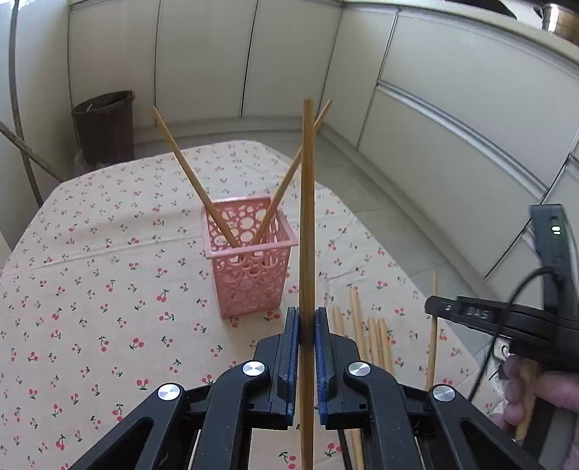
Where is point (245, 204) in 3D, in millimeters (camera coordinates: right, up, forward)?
(-45, 31, 271)

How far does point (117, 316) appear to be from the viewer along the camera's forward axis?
0.824 feet

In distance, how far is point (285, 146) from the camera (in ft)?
4.01

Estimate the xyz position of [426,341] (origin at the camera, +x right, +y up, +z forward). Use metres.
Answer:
(0.165, -0.127, 0.280)

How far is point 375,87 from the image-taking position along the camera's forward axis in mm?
910

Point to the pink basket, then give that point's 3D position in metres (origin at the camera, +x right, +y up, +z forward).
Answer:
(251, 266), at (-0.033, -0.027, 0.232)

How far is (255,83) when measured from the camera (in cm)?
110.7

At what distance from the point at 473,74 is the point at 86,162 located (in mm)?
1300

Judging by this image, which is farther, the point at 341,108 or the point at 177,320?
the point at 341,108

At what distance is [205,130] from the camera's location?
1.19 meters

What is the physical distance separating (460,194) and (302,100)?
91.2 cm

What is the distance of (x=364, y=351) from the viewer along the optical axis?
26.4cm

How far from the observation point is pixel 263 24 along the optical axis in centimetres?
90.5

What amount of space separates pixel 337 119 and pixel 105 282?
118.1cm

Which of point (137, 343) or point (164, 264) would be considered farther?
point (164, 264)

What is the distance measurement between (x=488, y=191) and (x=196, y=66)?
1159mm

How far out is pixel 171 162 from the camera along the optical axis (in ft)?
1.58

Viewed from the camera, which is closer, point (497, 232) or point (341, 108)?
point (497, 232)
